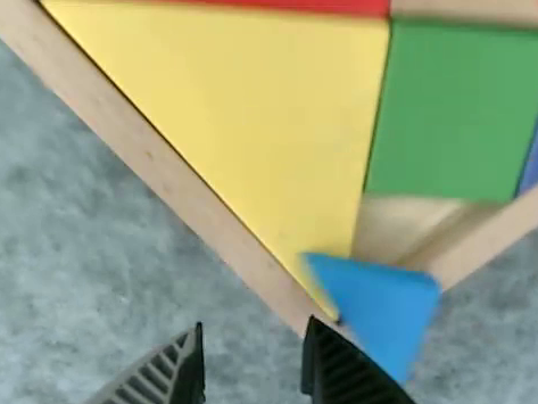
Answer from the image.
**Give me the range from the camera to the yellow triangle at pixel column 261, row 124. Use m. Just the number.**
0.103

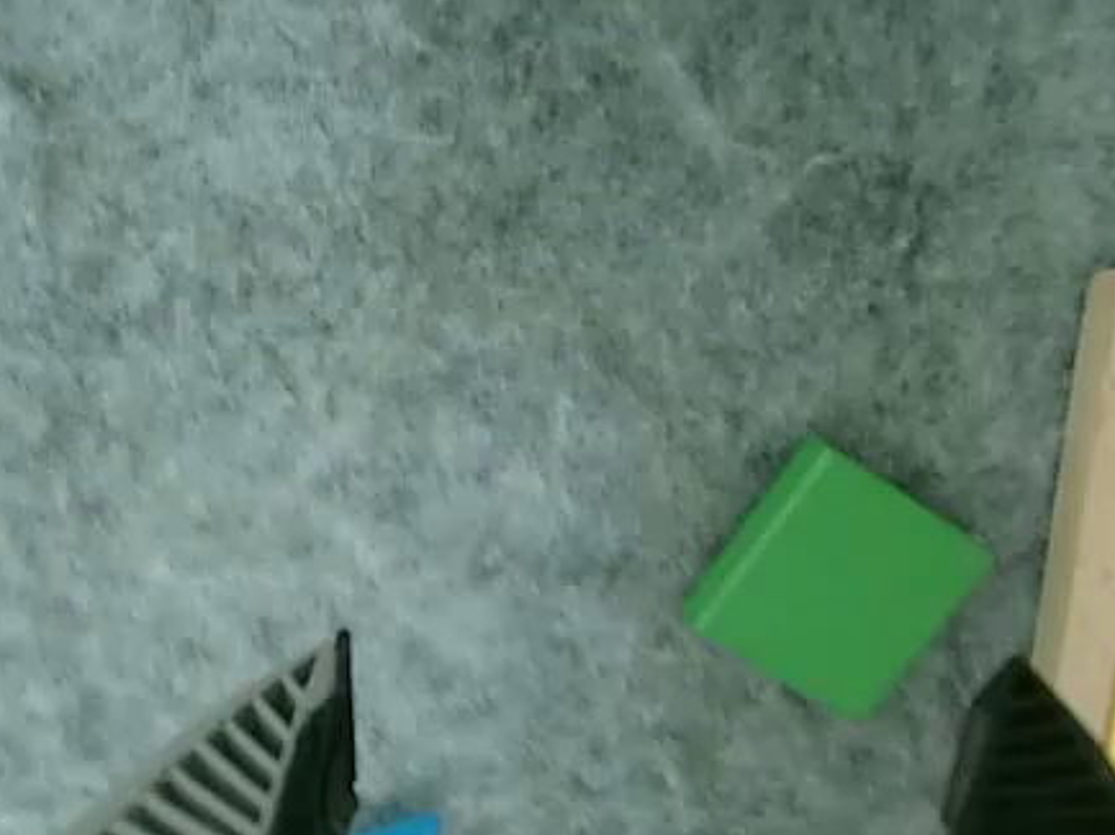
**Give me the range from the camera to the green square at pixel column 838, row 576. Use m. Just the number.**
0.171

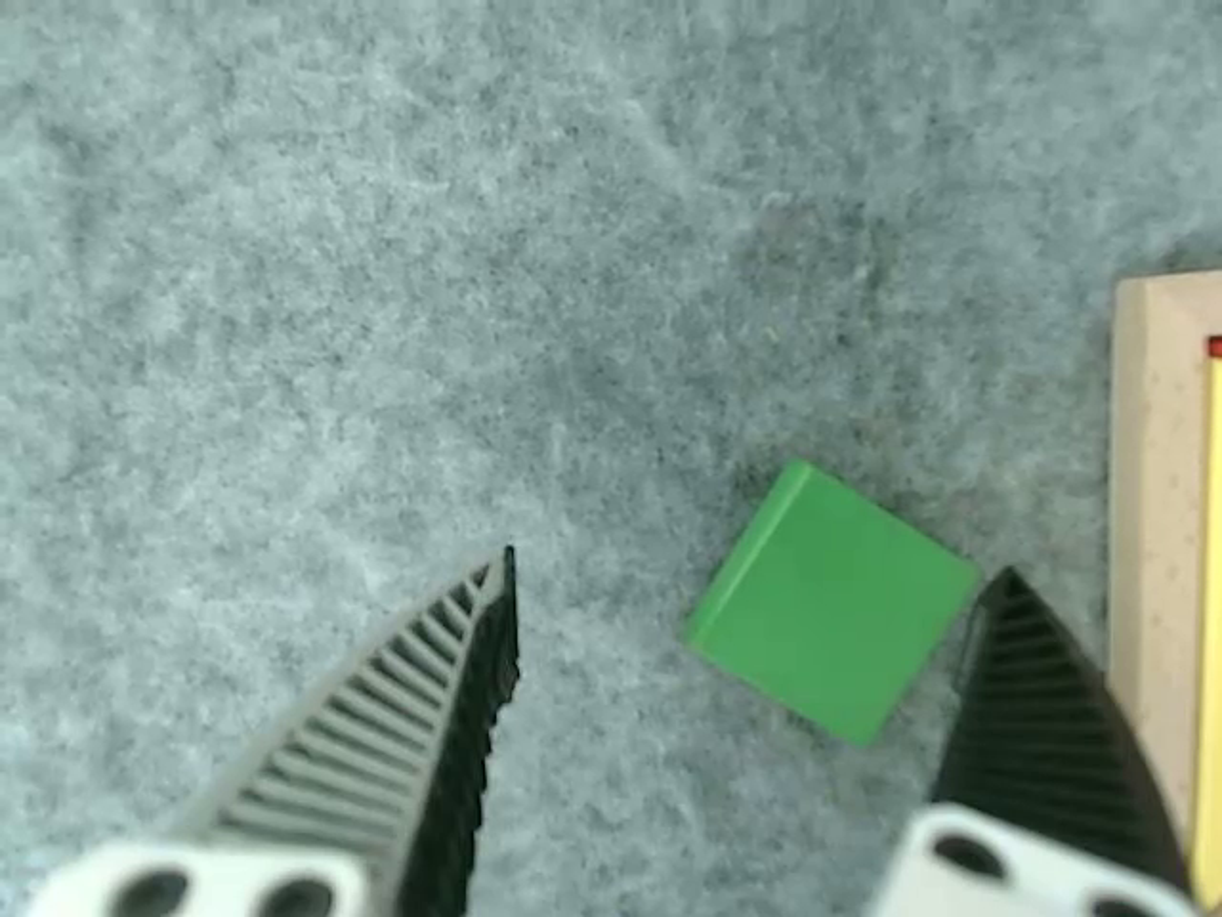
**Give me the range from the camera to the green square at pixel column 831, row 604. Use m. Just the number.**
0.131

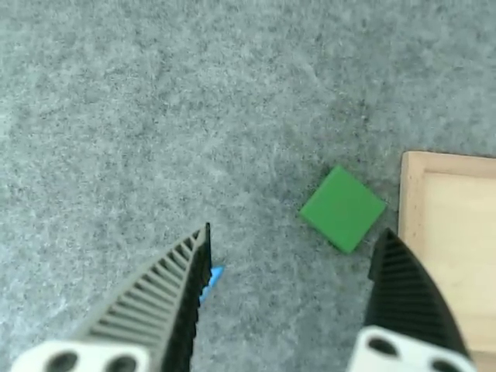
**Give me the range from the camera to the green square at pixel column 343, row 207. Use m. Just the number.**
0.179

